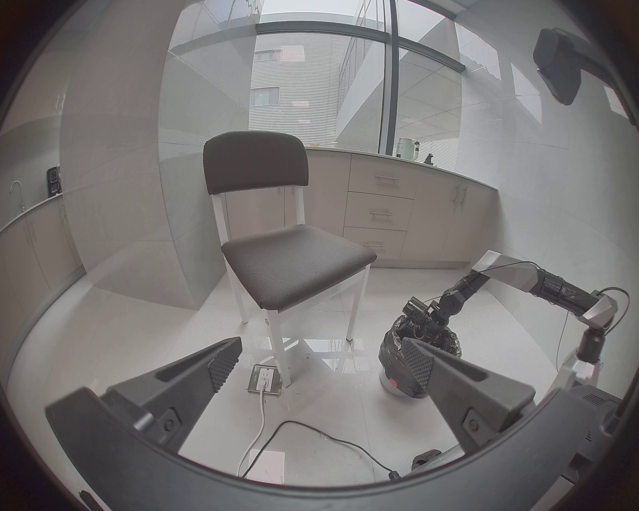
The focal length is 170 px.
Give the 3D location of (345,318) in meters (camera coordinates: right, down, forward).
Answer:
(0.132, 0.314, 0.836)

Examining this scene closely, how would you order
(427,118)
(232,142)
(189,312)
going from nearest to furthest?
(232,142)
(189,312)
(427,118)

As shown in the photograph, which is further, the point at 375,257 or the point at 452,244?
the point at 452,244

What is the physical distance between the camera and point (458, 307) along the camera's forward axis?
0.341 m

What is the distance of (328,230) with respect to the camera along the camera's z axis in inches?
43.07

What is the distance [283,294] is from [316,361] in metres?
0.455

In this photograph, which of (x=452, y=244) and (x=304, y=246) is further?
(x=452, y=244)

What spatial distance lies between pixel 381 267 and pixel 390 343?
2.974ft

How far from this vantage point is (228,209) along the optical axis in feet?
3.262

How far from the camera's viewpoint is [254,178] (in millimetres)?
531

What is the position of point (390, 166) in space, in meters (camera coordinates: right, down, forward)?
(0.421, -0.532, 0.905)

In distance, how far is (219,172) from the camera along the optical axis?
451 millimetres

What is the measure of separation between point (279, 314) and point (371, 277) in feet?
3.126

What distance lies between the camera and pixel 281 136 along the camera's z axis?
54.8cm

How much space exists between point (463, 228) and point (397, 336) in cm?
117.3

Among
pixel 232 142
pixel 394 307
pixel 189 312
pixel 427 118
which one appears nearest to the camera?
pixel 232 142

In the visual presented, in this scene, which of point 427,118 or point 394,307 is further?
point 427,118

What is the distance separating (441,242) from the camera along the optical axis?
114.0cm

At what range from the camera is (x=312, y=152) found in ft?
2.849

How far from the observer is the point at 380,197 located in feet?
3.256

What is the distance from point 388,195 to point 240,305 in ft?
3.333

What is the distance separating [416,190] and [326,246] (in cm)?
83.9

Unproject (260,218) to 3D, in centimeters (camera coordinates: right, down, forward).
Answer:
(-36.8, -23.9, 103.3)
